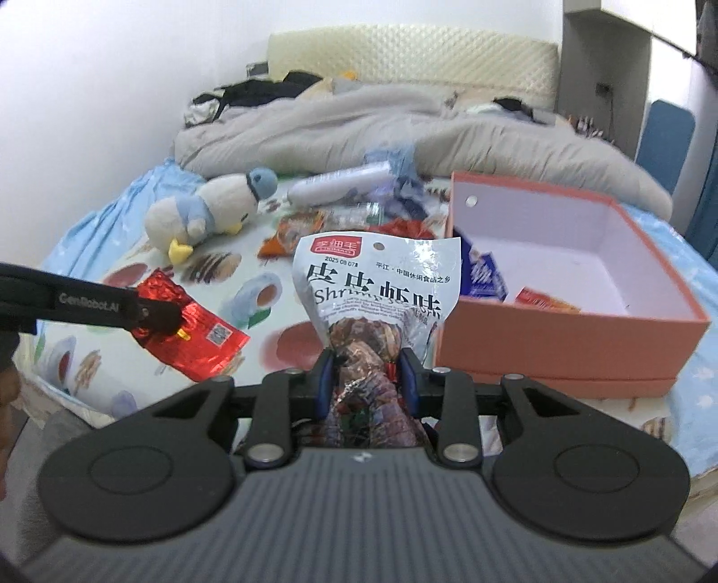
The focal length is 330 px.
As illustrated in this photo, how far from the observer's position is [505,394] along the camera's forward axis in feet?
0.26

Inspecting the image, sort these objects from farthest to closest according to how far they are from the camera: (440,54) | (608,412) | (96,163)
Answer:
(440,54) → (96,163) → (608,412)

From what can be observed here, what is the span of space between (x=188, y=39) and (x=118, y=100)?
758mm

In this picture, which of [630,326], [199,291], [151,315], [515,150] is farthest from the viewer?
[515,150]

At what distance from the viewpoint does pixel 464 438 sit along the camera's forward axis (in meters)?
0.06

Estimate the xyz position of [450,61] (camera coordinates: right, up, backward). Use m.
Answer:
(0.517, 1.285, -1.635)

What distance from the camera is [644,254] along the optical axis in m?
0.36

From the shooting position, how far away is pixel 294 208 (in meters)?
0.69

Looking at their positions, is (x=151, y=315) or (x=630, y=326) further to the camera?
(x=630, y=326)

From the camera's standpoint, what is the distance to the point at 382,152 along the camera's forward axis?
0.76m

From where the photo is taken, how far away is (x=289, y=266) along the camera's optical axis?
0.52 m

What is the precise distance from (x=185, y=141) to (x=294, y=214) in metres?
0.76

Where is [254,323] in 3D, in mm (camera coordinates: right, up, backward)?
(-142, -60, -417)

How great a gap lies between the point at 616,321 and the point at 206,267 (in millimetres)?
579

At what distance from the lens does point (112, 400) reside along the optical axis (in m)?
0.30

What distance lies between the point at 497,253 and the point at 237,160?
2.325 feet

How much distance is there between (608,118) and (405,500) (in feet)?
7.88

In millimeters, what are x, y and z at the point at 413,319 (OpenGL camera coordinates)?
(25, -21, -168)

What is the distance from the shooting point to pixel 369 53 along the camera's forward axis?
66.25 inches

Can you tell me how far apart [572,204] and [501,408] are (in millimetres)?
552

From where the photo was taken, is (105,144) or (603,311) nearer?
(603,311)

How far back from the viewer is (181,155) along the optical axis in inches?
40.55

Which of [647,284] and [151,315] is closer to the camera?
[151,315]
